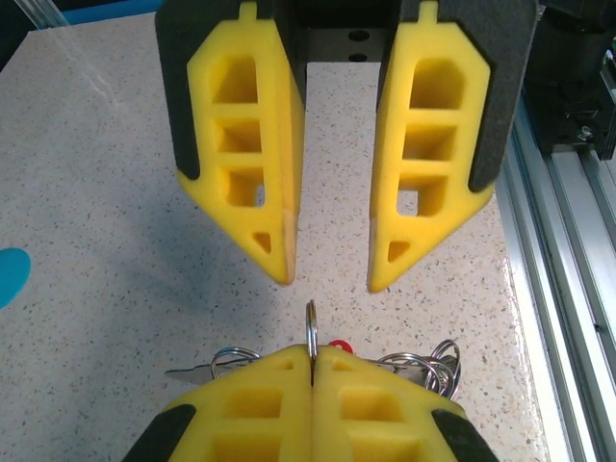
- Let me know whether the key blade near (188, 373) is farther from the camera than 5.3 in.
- Yes.
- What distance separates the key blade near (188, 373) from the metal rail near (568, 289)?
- 12.0 in.
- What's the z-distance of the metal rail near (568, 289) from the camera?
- 11.1 in.
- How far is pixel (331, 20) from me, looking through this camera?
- 4.2 in.
